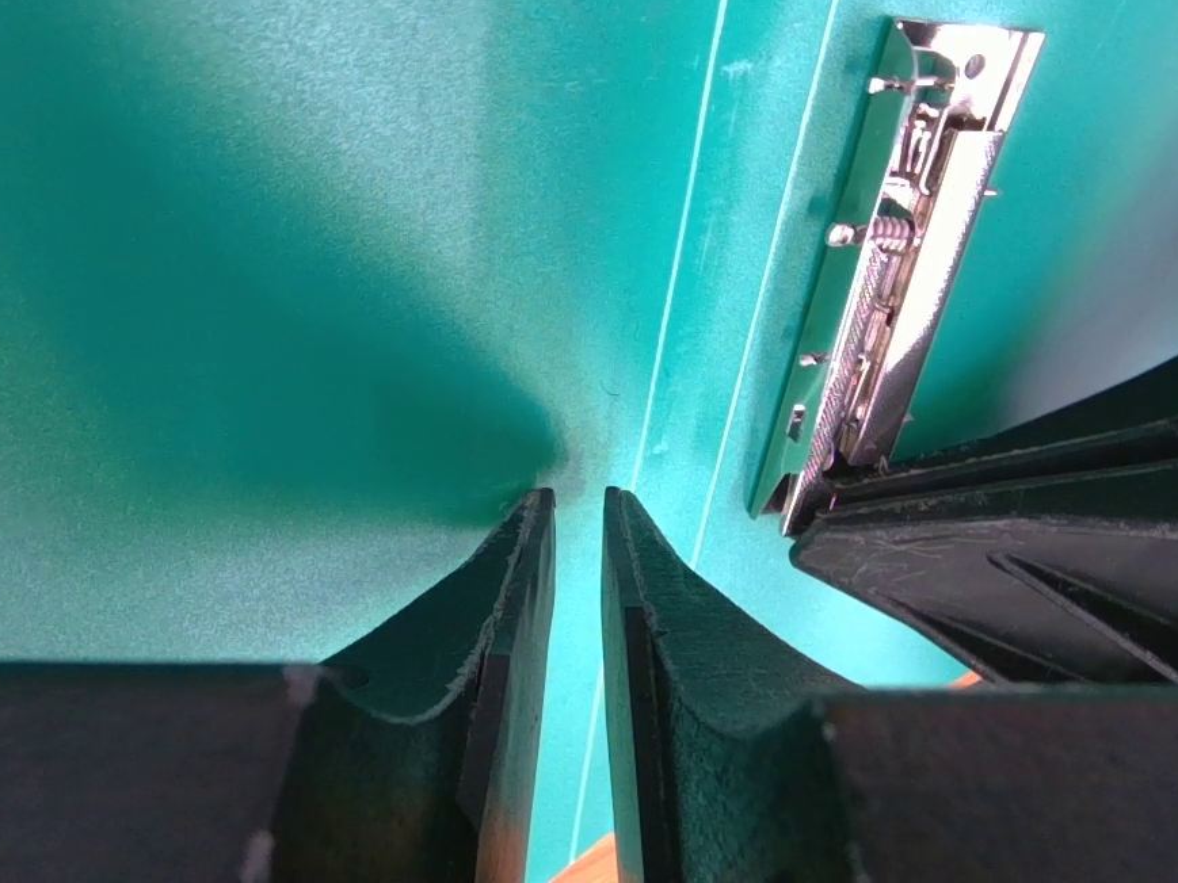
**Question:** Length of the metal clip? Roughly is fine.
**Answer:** ~4 inches.

